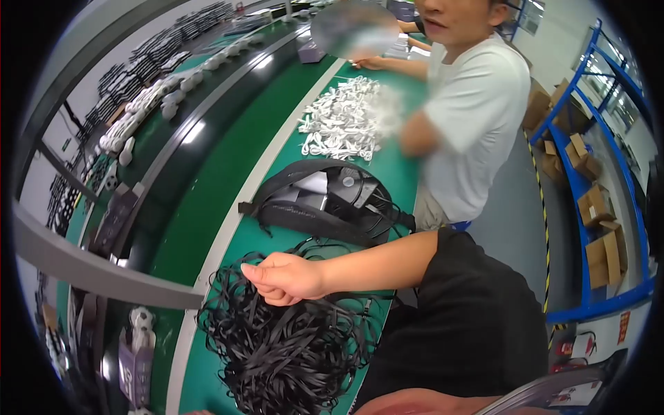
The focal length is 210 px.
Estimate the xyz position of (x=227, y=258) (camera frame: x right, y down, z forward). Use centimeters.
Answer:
(-22.6, 10.0, 38.5)

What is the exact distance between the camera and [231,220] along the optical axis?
1.385 ft

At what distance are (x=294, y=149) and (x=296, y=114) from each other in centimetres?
13.7

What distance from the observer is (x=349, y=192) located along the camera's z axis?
0.389 meters

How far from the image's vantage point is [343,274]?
0.289 m

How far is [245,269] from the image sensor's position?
240mm

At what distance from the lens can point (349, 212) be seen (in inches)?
16.46

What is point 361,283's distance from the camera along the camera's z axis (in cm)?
30.0

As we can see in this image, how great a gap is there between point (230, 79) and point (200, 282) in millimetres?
793

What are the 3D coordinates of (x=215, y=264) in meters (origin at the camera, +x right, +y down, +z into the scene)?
(-0.257, 0.114, 0.382)

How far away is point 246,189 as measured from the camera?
1.498 feet

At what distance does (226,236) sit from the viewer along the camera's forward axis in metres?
0.411

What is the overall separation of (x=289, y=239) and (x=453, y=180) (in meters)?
0.472

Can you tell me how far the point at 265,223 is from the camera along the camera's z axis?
1.336ft

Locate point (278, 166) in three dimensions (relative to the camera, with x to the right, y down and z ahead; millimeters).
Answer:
(-140, -103, 484)
